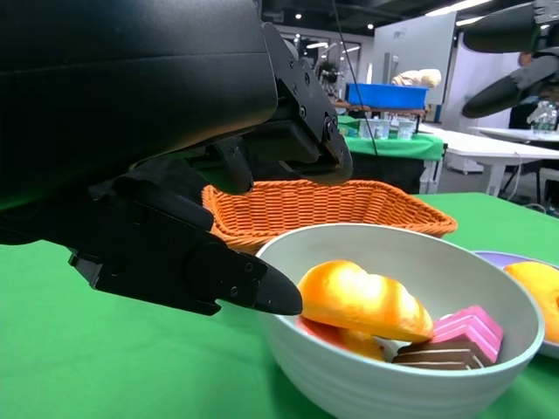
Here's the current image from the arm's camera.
- real distance the surface at column 247, row 404 to the surface at column 272, row 187: 31.1 centimetres
- real distance the surface at column 418, row 188 to the surface at column 216, row 353: 102.3 centimetres
- real distance the surface at column 290, row 60 to the surface at column 486, row 396: 19.6 centimetres
- farther item, the surface at column 418, row 188 vs the surface at column 272, row 187: the surface at column 418, row 188
- estimated depth of the surface at column 486, row 396: 18.2 centimetres
- camera depth of the surface at column 216, row 353: 30.2 centimetres
